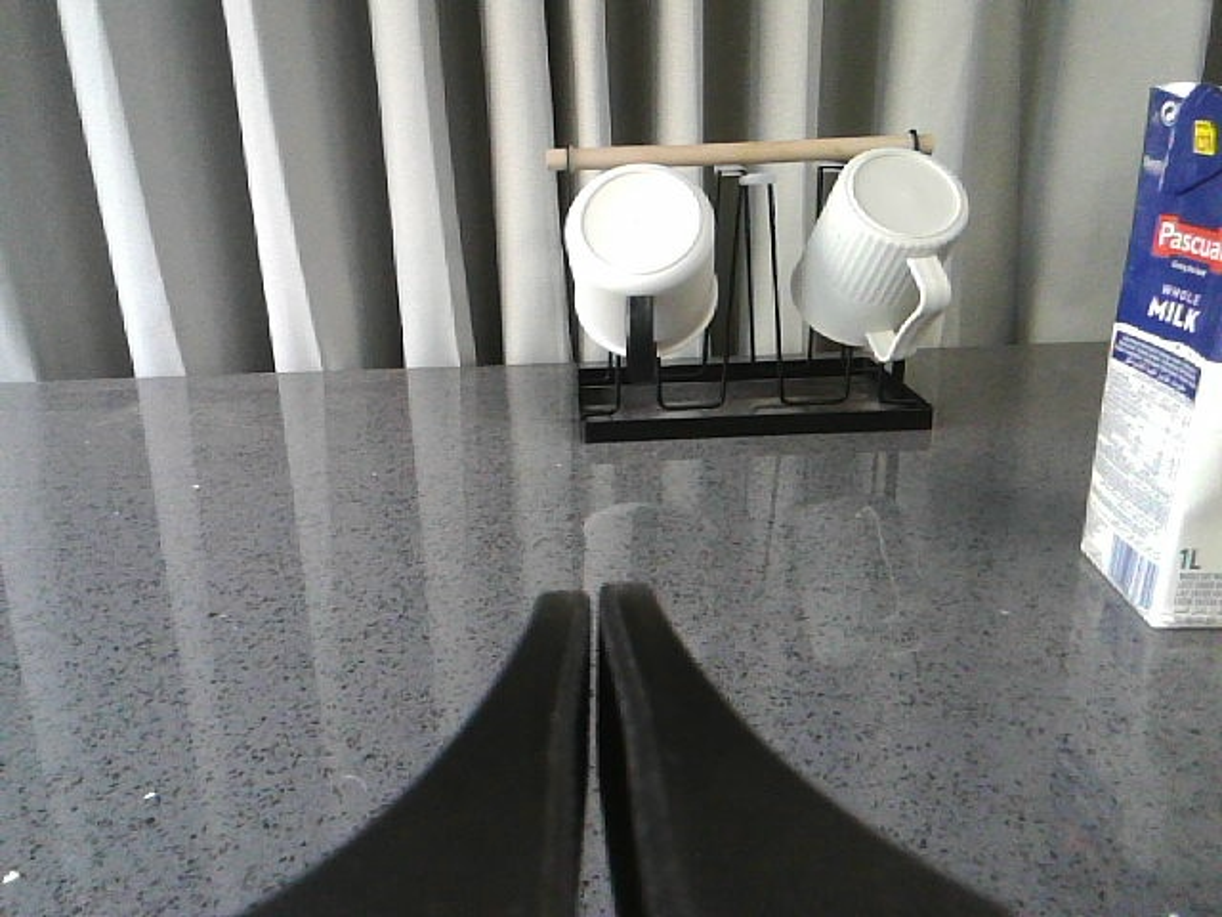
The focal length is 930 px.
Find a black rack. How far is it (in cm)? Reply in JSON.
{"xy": [854, 402], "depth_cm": 64.6}
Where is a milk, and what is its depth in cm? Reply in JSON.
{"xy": [1152, 535], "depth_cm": 37.8}
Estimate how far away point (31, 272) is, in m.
0.764
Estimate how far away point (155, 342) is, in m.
0.761
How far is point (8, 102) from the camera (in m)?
0.724
